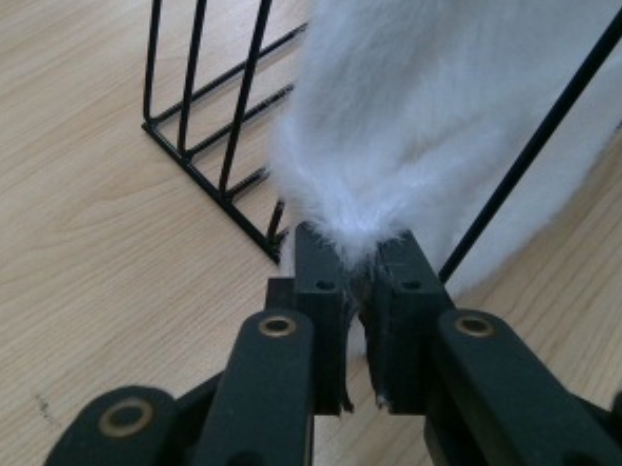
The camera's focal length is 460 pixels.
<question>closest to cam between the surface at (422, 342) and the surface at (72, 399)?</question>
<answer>The surface at (422, 342)</answer>
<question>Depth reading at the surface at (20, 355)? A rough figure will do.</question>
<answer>0.17 meters</answer>
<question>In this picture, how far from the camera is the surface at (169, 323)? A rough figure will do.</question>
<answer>0.17 meters</answer>
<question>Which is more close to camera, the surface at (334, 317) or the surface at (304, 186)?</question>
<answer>The surface at (334, 317)</answer>
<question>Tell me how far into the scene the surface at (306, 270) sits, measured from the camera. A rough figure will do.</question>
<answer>0.08 meters</answer>
